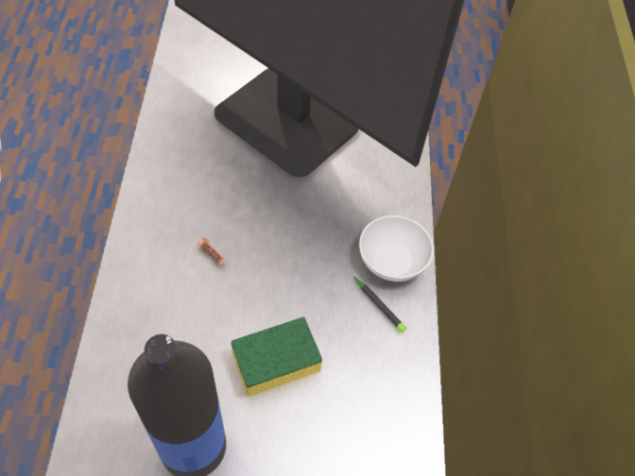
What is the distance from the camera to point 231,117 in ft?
3.958

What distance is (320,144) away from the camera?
1.184m

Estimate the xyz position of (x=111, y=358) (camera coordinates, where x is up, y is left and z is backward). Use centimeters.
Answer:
(-16.9, 29.0, -96.3)

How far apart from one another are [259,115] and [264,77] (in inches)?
3.68

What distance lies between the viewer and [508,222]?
1348 millimetres

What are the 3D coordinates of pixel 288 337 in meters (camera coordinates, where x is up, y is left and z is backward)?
(-0.138, 0.040, -0.952)

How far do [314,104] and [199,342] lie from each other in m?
0.489

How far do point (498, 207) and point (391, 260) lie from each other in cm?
45.2

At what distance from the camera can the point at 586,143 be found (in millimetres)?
997

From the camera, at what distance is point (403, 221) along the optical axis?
3.514ft

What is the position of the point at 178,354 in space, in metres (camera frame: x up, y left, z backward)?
(-0.112, 0.133, -0.657)

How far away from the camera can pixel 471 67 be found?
8.559 feet

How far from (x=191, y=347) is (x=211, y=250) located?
1.151 ft

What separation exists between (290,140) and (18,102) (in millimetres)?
1606

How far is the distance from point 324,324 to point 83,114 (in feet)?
5.565

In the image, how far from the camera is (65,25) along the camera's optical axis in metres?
2.626

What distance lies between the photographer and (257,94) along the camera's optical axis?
4.065 feet

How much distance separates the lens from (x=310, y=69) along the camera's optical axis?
107.0 cm
